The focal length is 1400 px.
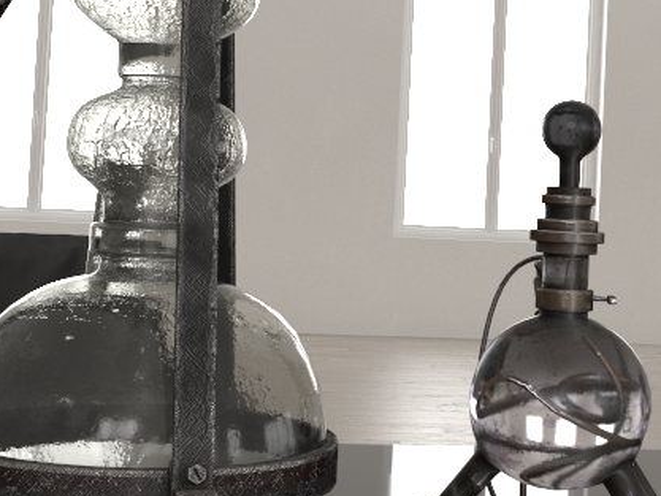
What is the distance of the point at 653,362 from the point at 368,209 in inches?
105

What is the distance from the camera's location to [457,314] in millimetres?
11830

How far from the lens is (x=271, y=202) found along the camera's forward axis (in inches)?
456

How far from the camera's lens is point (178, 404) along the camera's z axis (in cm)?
70

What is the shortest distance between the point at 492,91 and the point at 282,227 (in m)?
2.16

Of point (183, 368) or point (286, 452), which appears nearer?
point (183, 368)

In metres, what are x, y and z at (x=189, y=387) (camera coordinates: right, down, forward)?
(-0.07, 0.07, 0.70)

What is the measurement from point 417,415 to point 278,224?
438 cm

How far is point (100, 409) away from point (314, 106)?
1097 centimetres

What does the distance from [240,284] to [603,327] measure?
1073cm

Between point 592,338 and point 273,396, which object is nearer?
point 273,396

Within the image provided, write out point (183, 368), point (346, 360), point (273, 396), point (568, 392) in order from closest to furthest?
point (183, 368) → point (273, 396) → point (568, 392) → point (346, 360)

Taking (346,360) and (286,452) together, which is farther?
(346,360)

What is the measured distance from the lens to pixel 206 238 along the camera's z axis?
0.71 metres

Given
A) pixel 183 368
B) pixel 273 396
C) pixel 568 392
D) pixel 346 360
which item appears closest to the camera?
pixel 183 368

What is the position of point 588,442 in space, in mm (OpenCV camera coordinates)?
(159, 119, 866)

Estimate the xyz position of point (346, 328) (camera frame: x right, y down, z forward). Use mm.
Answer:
(136, 664, 11714)

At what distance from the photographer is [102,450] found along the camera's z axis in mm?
704

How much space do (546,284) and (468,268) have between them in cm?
1096

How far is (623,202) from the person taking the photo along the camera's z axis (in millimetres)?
11964

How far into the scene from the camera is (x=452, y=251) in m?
11.8

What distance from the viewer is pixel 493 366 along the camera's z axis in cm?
90

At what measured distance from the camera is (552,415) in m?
0.86
